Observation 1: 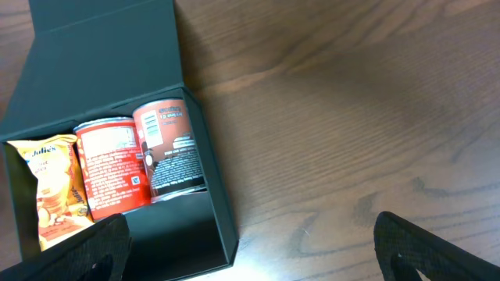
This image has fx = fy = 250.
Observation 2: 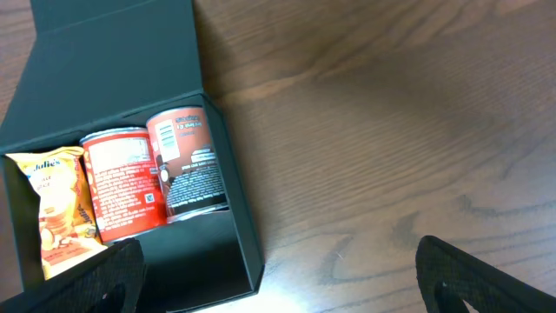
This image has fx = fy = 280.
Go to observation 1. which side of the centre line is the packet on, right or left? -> left
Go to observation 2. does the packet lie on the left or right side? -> left
